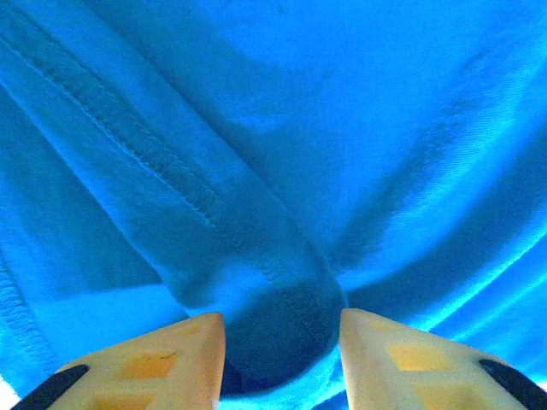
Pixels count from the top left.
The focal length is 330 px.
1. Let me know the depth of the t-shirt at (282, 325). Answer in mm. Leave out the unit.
105
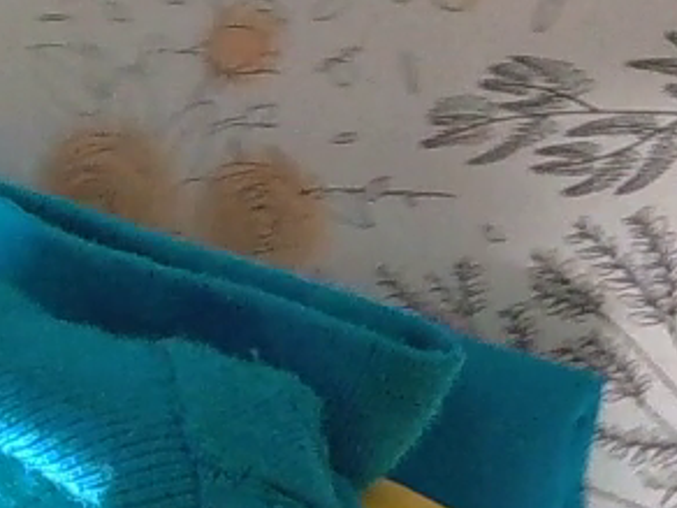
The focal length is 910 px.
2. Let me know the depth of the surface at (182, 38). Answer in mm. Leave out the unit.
200
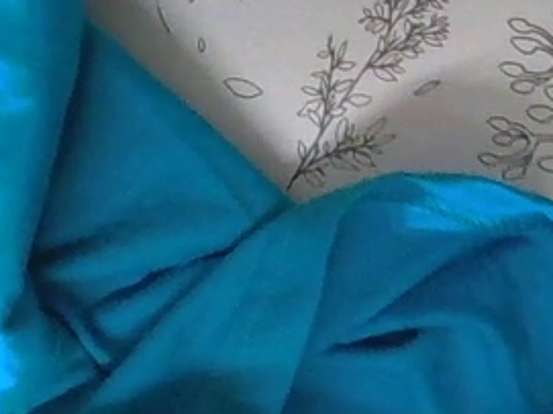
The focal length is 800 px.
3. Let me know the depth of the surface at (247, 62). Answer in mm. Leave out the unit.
195
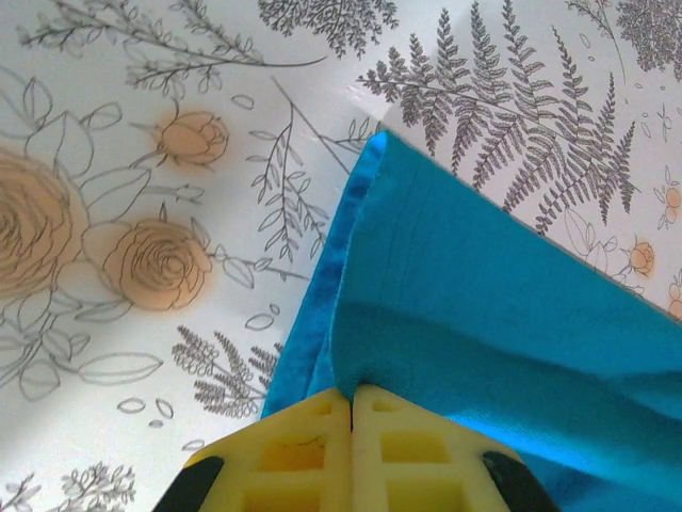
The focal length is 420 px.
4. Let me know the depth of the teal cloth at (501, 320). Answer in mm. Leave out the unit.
171
